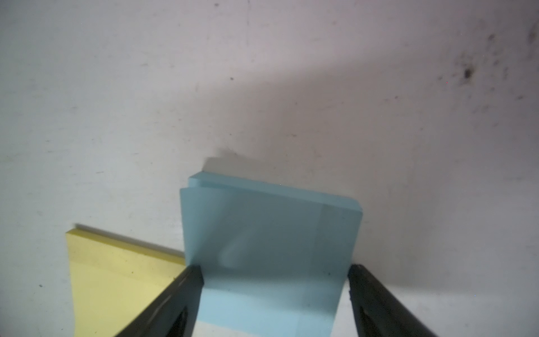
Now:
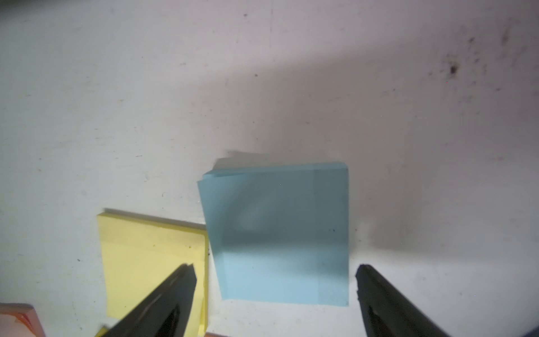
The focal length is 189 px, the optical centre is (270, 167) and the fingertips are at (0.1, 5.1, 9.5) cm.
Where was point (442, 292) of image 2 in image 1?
[445, 322]
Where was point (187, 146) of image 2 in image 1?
[154, 160]
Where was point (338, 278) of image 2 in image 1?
[324, 315]
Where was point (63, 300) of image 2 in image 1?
[27, 327]
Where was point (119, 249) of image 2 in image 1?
[89, 271]
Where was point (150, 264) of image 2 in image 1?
[122, 291]
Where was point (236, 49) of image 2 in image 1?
[207, 48]
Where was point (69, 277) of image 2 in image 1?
[31, 303]
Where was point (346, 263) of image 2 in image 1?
[337, 302]
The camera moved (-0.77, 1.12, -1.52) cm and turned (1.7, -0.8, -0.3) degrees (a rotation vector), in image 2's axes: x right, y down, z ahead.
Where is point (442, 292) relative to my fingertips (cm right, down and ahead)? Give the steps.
Match in image 1: (445, 322)
Lens distortion: small
With the camera's turn undone = (445, 322) rotated by (-1.7, 0.8, 0.3) degrees = (454, 335)
Parallax in y = 335 - 292 = 43 px
Pixels from centre = 335 - 167 = 168 px
Depth = (focal length * move down - pixels from centre * move ahead) / parallax = (189 * 1.12 - 168 * (-1.52)) / 43 = (211.68 - (-255.36)) / 43 = 467.04 / 43 = 10.9 cm
Right of the camera ≈ 9.9 cm
Down from the camera ≈ 6.7 cm
From the fingertips = (right, down, depth) - fingertips = (9.9, 6.7, 10.9) - (0.1, 5.1, 9.5) = (9.8, 1.6, 1.4) cm
Is that point where the fingertips would close? no
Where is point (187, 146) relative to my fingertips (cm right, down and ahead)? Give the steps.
Match in image 1: (154, 160)
Lens distortion: small
With the camera's turn undone = (154, 160) rotated by (-1.7, 0.8, 0.3) degrees = (158, 165)
Parallax in x = 158 - 187 = -29 px
Pixels from centre = 158 - 270 = -112 px
Depth = (focal length * move right - pixels from centre * move ahead) / parallax = (189 * (-0.77) - (-112) * (-1.52)) / (-29) = (-145.53 - 170.24) / (-29) = -315.77 / (-29) = 10.9 cm
Right of the camera = (x - centre x) * depth / focal length = (187 - 270) * 10.9 / 189 = -4.8 cm
Down from the camera = (y - centre y) * depth / focal length = (146 - 167) * 10.9 / 189 = -1.2 cm
From the fingertips = (right, down, depth) - fingertips = (-4.8, -1.2, 10.9) - (0.1, 5.1, 9.5) = (-4.9, -6.3, 1.4) cm
Is that point where the fingertips would close? no
